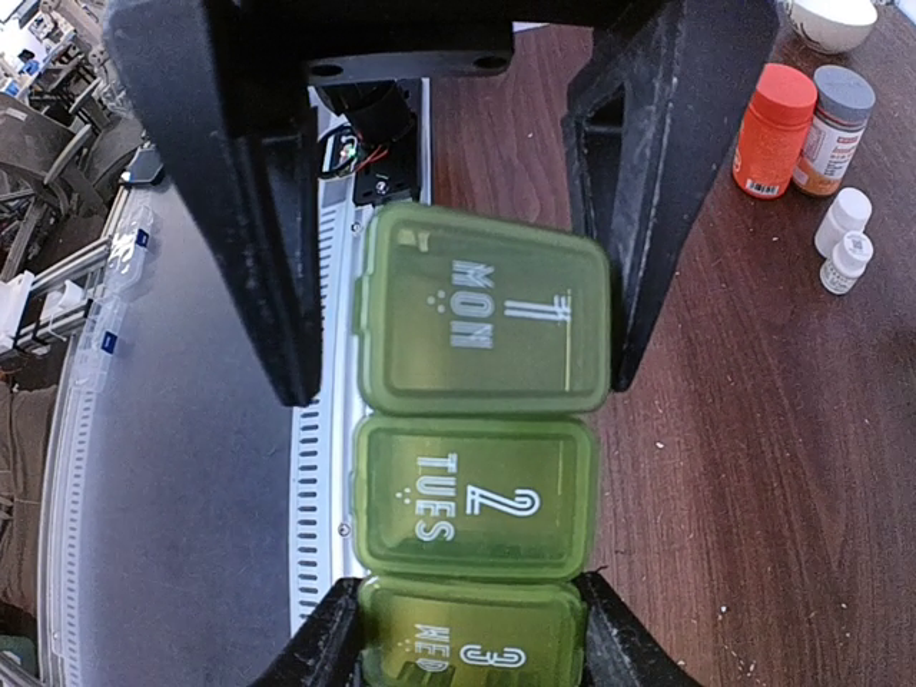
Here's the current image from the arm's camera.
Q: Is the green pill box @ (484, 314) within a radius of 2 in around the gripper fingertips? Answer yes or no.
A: No.
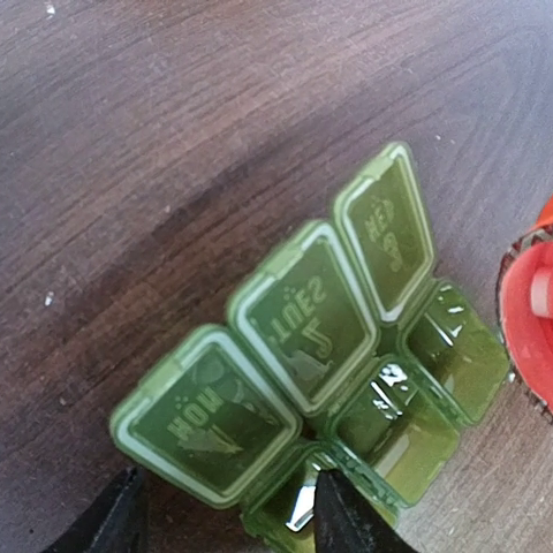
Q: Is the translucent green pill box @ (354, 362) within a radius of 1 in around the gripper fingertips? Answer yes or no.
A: No.
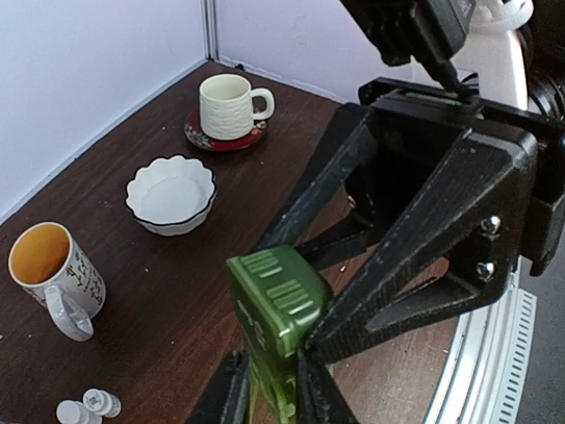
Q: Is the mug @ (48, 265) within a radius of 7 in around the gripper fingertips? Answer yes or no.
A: No.
